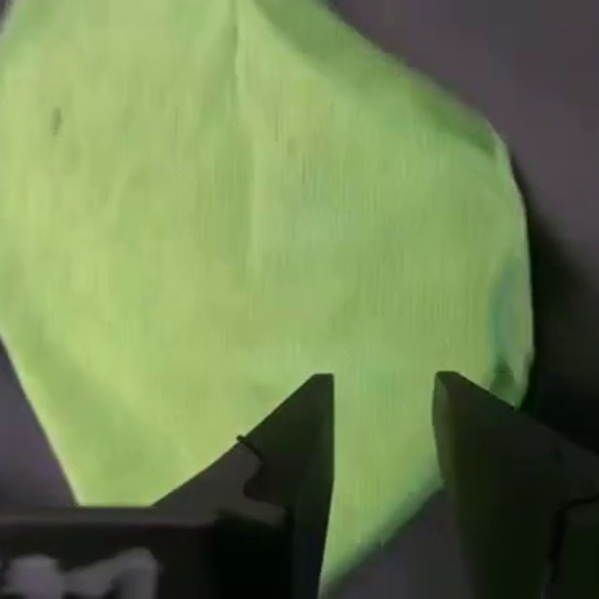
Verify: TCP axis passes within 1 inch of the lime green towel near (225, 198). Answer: nope
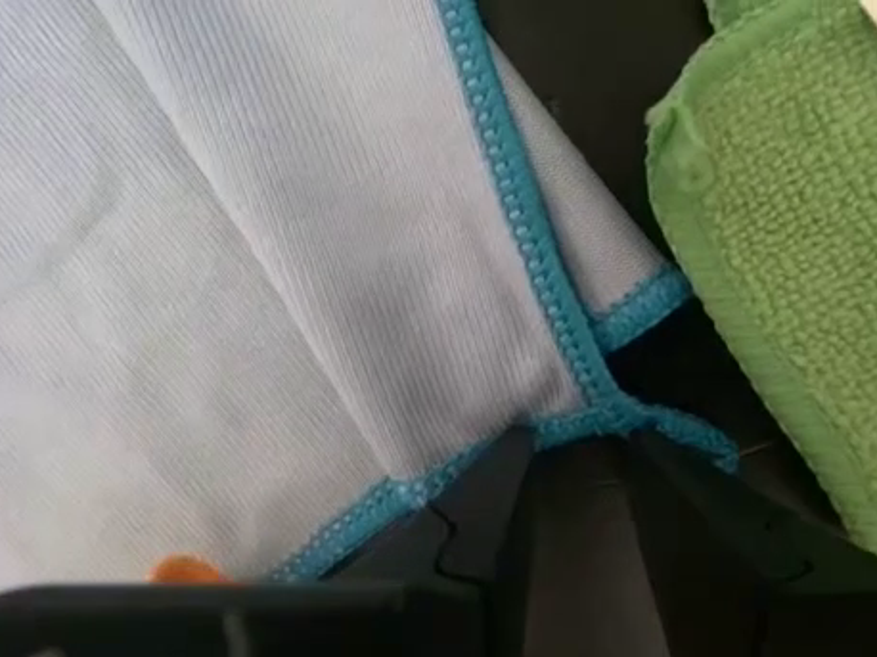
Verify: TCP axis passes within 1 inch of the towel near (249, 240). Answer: nope
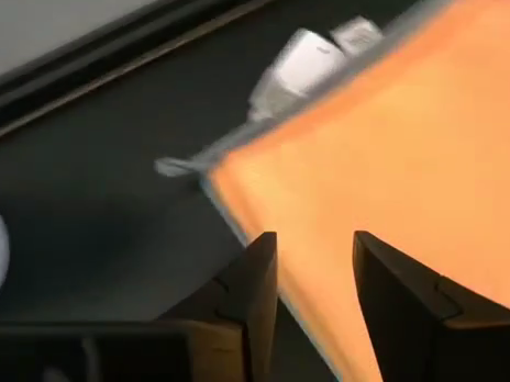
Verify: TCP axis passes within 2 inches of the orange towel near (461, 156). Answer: nope
